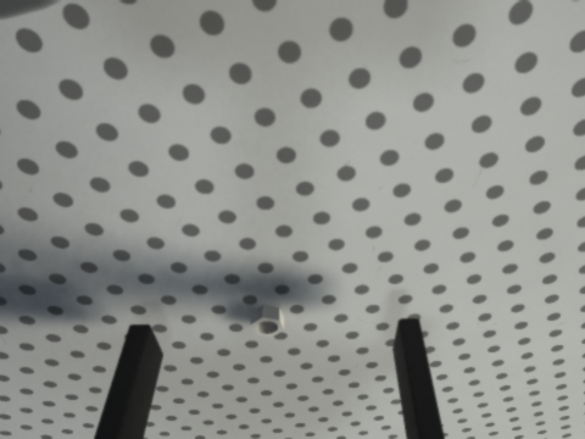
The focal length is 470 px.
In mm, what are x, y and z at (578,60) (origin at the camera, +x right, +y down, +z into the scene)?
(61, -34, 96)

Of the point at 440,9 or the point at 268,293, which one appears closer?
the point at 440,9

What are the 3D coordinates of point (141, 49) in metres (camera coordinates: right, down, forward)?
(-0.030, -0.034, 0.094)

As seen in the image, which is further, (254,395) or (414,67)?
(254,395)

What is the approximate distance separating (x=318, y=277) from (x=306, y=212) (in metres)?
0.027

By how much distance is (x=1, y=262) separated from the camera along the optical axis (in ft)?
0.440

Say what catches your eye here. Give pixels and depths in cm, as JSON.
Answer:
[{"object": "nut", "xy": [267, 315], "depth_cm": 14.7}]

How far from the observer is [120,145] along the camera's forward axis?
10.9 centimetres

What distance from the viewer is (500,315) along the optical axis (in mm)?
157

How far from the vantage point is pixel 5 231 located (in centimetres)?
12.6

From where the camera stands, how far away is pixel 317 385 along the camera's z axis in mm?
186

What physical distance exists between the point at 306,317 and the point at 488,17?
0.103 metres

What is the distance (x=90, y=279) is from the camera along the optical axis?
0.458ft

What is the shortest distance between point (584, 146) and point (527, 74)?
28mm

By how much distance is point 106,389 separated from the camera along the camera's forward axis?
0.599 feet

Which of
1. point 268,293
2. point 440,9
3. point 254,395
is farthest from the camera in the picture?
point 254,395

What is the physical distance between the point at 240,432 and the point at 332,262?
117 millimetres

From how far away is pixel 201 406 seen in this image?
0.194 metres
